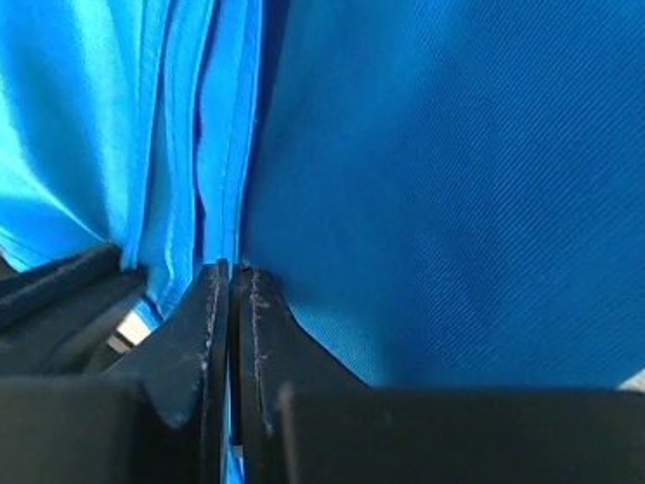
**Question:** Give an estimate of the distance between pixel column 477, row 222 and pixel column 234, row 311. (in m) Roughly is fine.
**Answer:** roughly 0.04 m

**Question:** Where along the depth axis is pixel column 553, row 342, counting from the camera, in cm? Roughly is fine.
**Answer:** roughly 11 cm

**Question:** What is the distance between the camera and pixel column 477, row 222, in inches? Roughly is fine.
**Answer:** roughly 4 in

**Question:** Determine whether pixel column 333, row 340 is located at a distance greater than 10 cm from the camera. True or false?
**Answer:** true

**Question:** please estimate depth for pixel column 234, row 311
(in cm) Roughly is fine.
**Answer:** roughly 12 cm

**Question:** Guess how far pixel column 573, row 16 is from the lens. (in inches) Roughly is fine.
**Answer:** roughly 3 in

